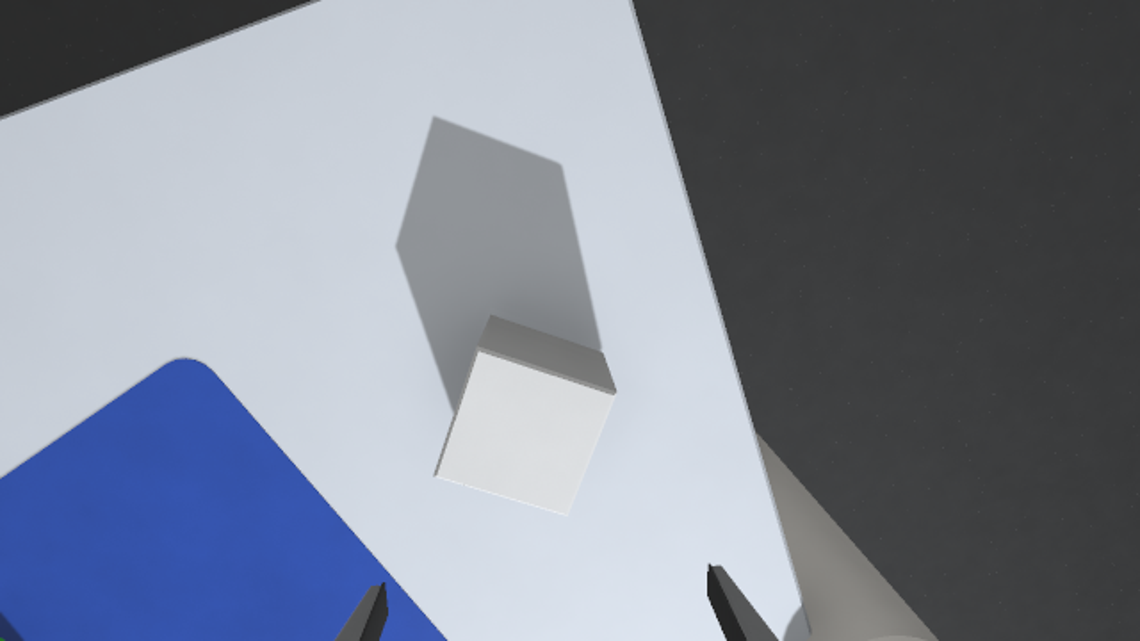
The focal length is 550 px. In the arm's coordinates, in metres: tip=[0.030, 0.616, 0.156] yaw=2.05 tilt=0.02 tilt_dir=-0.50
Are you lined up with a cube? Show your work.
Cube: at (528, 417)
Going straight down, the gripper lands at: (547, 422)
Error right in the picture ≈ -0.007 m
Error up in the picture ≈ 0.001 m
Picture right, in the arm's axes = (cos(yaw), sin(yaw)) = (cos(2.05), sin(2.05)) = (-0.461, 0.887)
Picture up, in the arm's axes = (-sin(yaw), cos(yaw)) = (-0.887, -0.461)
Move = error right × picture right + error up × picture up = -0.007 × (-0.461, 0.887) + 0.001 × (-0.887, -0.461) = (0.002, -0.007) m
Target = tip + move = (0.030, 0.616) + (0.002, -0.007) = (0.032, 0.609) m
Distance to move = √(0.002² + (-0.007)²) = 0.007 m
Lined up (within 0.02 m)? 0.007 < 0.02, so yes
